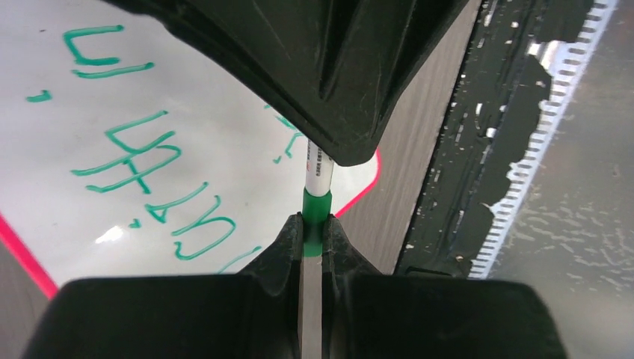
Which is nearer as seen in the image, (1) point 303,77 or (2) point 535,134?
(1) point 303,77

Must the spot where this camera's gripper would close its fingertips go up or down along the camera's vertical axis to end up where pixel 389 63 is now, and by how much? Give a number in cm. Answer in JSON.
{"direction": "up", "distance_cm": 4.8}

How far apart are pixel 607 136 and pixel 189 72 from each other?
45.4 centimetres

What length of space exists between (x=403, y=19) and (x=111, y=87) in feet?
0.550

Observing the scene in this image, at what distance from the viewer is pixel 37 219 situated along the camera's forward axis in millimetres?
159

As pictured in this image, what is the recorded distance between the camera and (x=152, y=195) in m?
0.198

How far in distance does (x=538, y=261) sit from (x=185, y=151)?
482 mm

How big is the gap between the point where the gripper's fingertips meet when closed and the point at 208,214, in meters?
0.105

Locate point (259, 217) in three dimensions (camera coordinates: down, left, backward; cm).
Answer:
(2.8, 4.5, -25.8)

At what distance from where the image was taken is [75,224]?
17.1 cm

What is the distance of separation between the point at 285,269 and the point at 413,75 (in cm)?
6.1

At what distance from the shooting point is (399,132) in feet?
1.244

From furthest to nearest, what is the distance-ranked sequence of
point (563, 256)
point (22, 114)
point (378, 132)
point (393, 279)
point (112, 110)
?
point (563, 256)
point (112, 110)
point (22, 114)
point (378, 132)
point (393, 279)

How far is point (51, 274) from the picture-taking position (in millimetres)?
166

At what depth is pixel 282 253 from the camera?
0.311 feet

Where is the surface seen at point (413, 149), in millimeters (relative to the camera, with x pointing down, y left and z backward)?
(-38, -116, -388)

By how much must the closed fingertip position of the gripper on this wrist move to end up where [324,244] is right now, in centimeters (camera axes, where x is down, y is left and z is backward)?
(0.3, -0.5, 4.4)

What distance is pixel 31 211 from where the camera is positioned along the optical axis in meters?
0.157

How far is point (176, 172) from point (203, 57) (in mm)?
77

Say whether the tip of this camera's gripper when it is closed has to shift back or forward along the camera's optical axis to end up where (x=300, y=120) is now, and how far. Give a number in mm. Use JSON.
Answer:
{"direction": "back", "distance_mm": 65}

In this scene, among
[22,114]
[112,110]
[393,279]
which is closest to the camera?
[393,279]

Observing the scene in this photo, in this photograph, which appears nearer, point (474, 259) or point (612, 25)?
point (612, 25)

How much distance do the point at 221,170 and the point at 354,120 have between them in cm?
15.7

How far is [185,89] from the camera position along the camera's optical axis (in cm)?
20.5

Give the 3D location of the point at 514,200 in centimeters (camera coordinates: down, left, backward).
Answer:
(2.5, -25.4, -41.1)

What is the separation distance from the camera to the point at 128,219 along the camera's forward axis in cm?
18.9

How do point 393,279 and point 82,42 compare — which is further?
point 82,42
